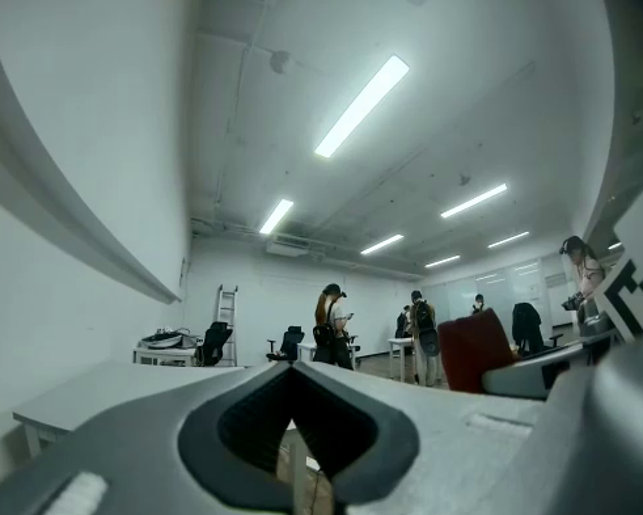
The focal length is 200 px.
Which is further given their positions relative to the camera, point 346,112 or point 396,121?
point 396,121

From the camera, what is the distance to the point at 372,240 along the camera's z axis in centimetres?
588.8

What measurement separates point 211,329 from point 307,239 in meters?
2.722

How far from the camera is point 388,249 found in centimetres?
642.1

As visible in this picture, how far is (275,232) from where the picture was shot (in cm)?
406.5

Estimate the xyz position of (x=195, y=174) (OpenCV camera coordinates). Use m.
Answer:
(-1.850, -1.278, 2.480)

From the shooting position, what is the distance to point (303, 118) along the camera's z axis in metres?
2.070

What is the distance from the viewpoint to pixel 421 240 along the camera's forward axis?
20.036 feet

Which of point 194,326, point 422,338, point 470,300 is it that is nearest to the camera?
point 422,338

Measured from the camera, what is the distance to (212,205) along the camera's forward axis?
321.8 centimetres

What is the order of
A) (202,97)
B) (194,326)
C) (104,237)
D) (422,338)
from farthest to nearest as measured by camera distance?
(194,326) > (422,338) > (202,97) > (104,237)

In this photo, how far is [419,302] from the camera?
288.7 centimetres

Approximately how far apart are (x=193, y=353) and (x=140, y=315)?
2.204 feet

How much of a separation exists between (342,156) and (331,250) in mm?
3013

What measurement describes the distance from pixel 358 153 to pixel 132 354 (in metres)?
3.590

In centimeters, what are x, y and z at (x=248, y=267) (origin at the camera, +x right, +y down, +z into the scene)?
(-169.5, 24.3, 436.7)

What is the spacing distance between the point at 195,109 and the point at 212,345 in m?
3.279

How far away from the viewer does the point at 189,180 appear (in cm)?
254.7

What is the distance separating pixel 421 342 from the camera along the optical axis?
2.669 meters

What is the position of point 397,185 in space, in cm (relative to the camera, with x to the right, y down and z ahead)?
(141.6, -131.3, 350.9)

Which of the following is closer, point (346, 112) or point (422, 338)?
point (346, 112)

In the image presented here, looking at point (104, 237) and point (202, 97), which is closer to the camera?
point (104, 237)

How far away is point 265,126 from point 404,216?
374.0 cm
